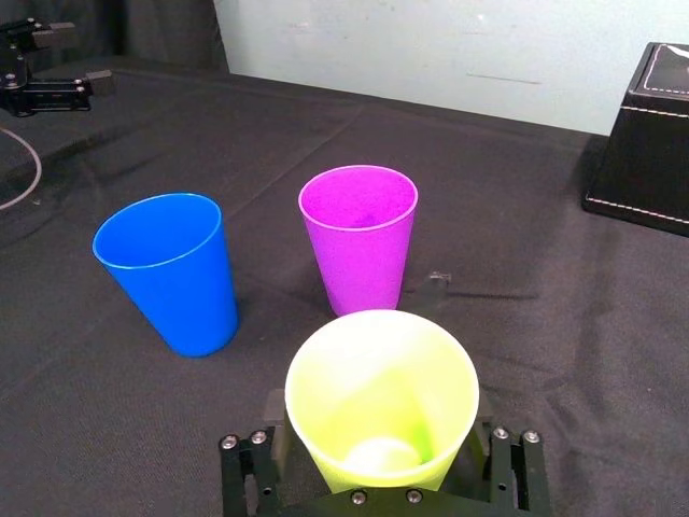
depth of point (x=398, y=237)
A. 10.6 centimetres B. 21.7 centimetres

B

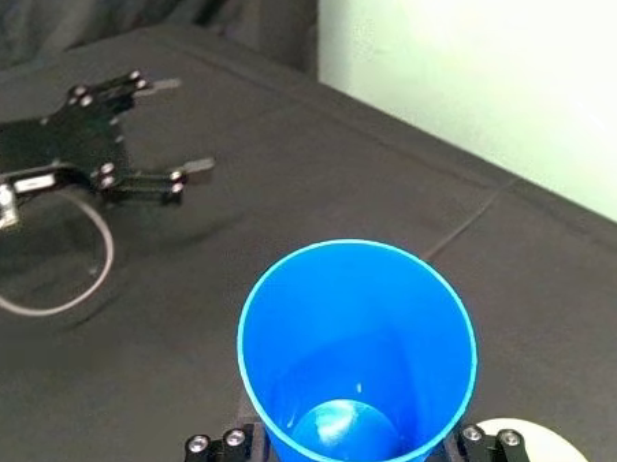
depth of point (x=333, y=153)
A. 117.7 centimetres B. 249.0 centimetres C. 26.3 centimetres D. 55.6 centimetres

D

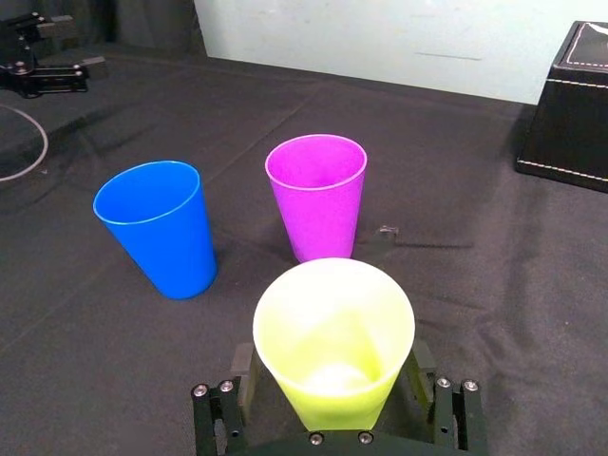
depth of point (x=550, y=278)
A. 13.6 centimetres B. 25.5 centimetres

B

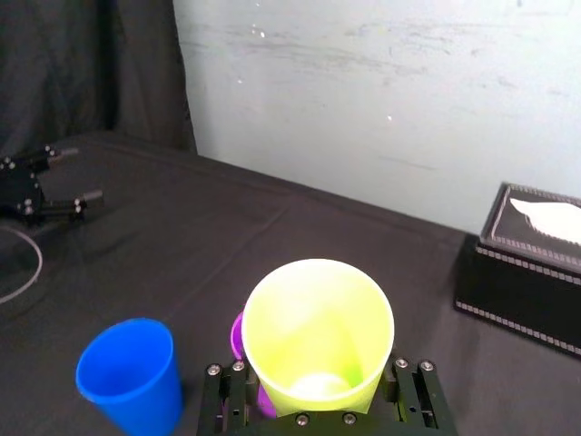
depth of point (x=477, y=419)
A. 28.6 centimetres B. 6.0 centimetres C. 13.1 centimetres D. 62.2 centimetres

A

